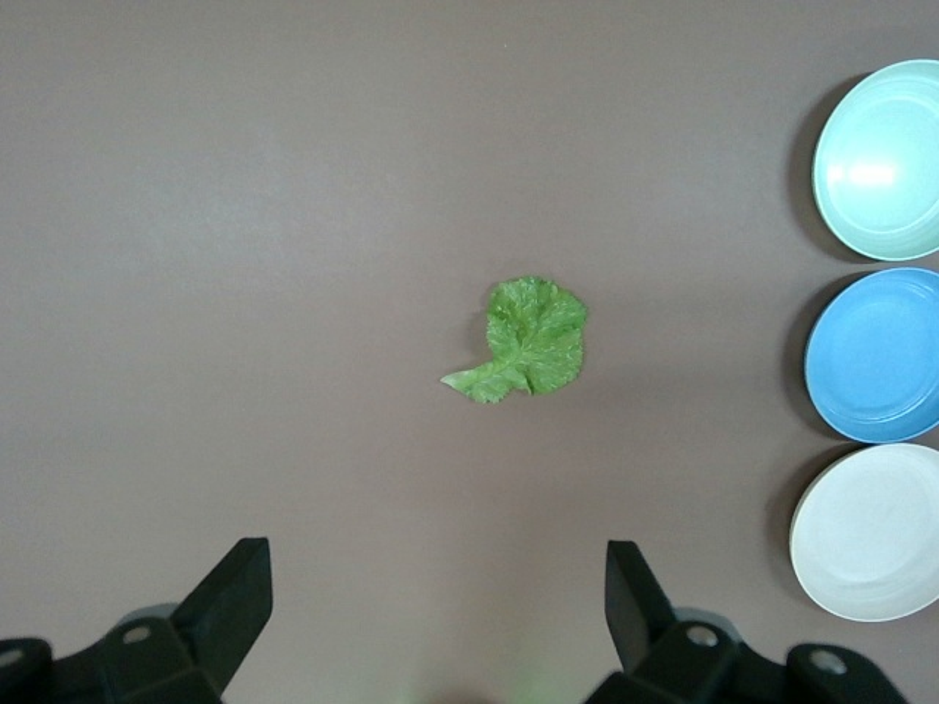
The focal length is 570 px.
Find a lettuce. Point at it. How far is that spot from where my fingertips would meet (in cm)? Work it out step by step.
Where the fingertips would meet: pixel (438, 573), depth ≈ 16.4 cm
Lettuce: pixel (536, 319), depth ≈ 61.2 cm
Ahead = object depth - fingertip depth = 61.2 - 16.4 = 44.8 cm
Right of the fingertips ≈ 7.7 cm
Down from the fingertips ≈ -10.5 cm
Distance = √(ahead² + right² + down²) = √(44.8² + 7.7² + (-10.5)²) = 46.7 cm
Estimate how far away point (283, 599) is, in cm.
67.0
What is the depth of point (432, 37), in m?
0.563
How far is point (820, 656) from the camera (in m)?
0.097
